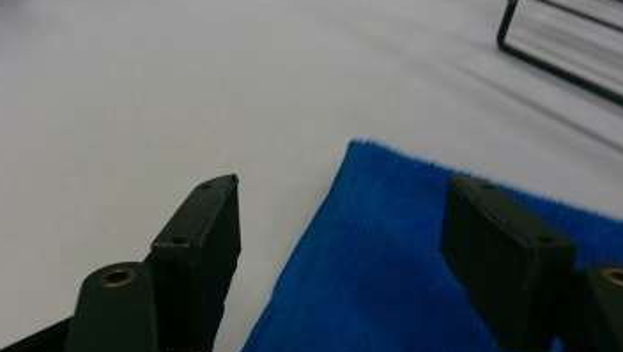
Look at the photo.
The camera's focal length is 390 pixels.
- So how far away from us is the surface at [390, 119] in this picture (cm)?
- 18.7 cm
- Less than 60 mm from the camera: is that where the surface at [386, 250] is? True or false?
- False
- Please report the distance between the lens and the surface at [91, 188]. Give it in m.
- 0.180 m
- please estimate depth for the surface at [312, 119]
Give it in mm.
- 191 mm
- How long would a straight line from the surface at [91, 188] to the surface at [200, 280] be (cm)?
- 14.0 cm
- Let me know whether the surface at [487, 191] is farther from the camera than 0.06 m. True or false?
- True
